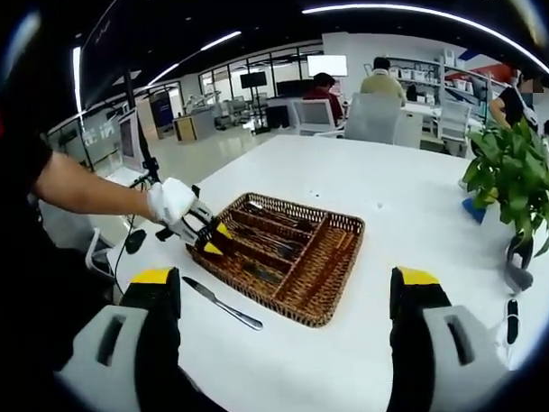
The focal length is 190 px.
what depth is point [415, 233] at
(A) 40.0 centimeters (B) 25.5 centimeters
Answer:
(A)
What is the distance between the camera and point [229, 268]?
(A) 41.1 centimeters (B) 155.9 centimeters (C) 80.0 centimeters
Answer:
(A)
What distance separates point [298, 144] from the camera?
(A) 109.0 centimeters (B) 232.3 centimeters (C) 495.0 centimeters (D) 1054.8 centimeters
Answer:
(A)
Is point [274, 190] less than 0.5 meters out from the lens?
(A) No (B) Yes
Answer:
(A)
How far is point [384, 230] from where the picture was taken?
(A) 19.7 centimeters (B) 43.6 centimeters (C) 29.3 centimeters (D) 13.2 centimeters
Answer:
(B)
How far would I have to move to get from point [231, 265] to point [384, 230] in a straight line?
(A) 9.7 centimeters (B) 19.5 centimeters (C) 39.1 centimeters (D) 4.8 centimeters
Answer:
(C)
